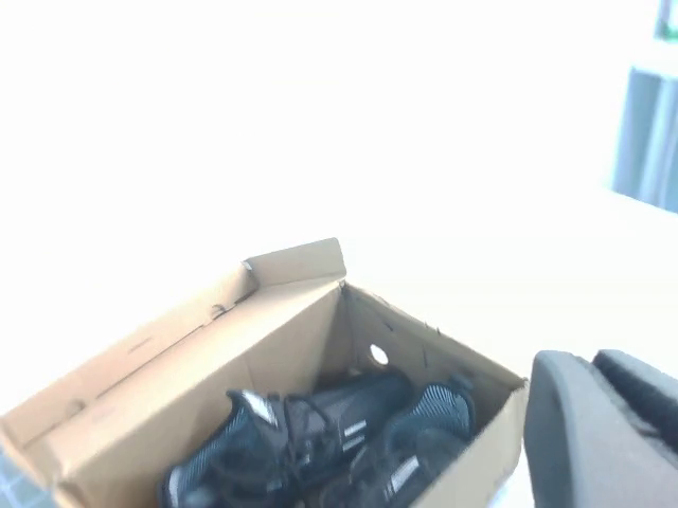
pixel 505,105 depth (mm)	1045
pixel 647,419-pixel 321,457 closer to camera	pixel 647,419
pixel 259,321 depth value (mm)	644
